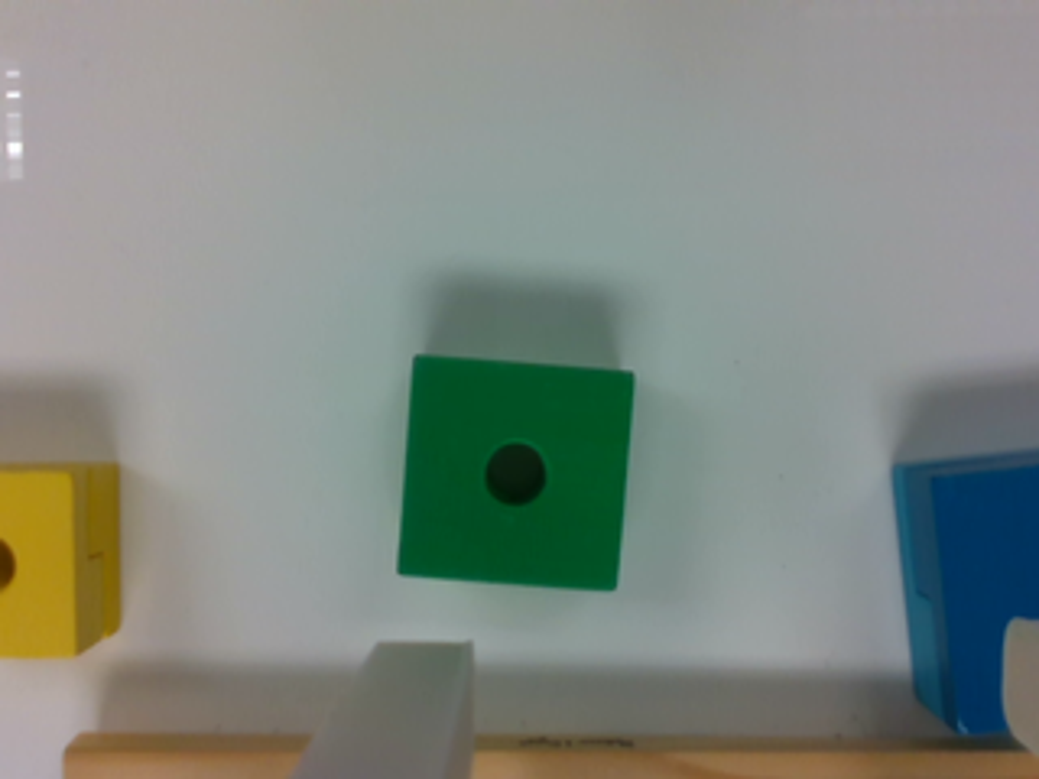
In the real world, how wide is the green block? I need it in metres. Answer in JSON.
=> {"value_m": 0.059}
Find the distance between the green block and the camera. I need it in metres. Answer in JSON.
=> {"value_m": 0.278}
